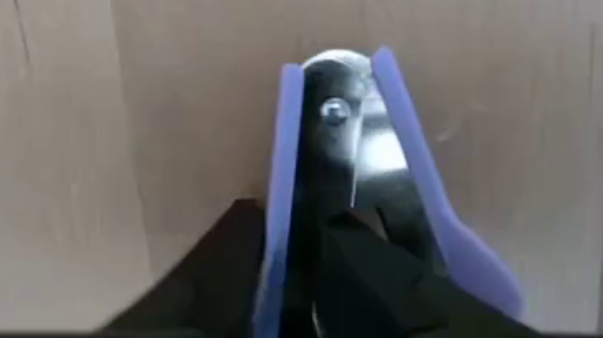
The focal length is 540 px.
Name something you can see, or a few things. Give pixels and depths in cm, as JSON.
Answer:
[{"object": "violet staple remover", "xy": [346, 170], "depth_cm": 10.0}]

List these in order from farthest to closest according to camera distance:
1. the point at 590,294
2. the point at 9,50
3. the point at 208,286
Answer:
1. the point at 590,294
2. the point at 9,50
3. the point at 208,286

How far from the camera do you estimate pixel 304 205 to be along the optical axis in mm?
101

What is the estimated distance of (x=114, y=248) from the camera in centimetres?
10.4

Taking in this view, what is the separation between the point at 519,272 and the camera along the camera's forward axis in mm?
112

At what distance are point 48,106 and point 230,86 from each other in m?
0.034

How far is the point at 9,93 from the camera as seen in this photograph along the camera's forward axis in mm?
92

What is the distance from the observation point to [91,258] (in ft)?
0.344

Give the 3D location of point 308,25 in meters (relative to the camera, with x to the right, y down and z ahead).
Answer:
(0.001, -0.025, 0.093)

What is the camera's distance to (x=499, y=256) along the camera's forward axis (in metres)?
0.110

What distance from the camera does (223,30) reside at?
0.092 m

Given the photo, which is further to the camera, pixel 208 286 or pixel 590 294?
pixel 590 294

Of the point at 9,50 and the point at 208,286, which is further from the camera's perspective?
the point at 9,50

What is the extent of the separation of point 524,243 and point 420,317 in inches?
2.05

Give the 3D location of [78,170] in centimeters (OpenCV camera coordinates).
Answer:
(-4.3, 0.0, 9.8)

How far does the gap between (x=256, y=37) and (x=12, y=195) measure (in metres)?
0.057

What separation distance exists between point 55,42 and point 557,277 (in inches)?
4.14

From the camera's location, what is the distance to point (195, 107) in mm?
96
